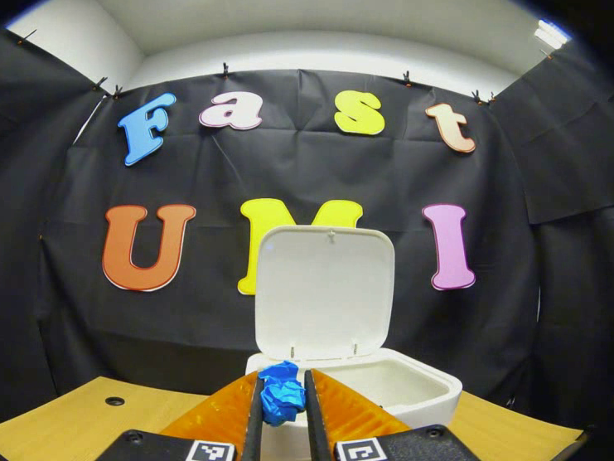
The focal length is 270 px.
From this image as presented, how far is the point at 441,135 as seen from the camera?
850mm

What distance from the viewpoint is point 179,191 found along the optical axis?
0.72 m

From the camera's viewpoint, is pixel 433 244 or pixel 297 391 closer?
pixel 297 391

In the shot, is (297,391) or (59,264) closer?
(297,391)

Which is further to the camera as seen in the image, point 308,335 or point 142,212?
point 142,212

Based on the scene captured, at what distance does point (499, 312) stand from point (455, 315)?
0.526 ft

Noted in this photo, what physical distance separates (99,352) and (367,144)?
44.73 inches

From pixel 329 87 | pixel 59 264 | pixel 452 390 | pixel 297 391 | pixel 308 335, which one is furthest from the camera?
pixel 329 87

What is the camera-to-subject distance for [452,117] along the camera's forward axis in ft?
2.86

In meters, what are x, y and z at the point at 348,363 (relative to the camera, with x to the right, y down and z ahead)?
(0.056, 0.189, 0.294)

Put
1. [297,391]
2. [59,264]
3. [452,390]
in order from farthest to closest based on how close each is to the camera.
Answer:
[59,264] > [452,390] > [297,391]

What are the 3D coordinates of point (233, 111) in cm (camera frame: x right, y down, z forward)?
(-24.4, -47.9, 81.6)

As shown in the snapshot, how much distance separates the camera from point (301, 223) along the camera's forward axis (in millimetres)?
740

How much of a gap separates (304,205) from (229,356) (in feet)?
1.71

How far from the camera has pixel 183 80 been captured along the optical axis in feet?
2.69

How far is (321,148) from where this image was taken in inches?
32.25

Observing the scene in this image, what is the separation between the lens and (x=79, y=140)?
66.3 centimetres

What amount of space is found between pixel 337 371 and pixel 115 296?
660 millimetres

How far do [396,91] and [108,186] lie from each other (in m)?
1.14

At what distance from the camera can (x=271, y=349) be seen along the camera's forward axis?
11.71 inches

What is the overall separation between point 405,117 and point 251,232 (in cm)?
74.8

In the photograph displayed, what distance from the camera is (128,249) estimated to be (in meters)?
0.64

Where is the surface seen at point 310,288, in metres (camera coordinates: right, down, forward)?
(0.005, 0.081, 0.321)
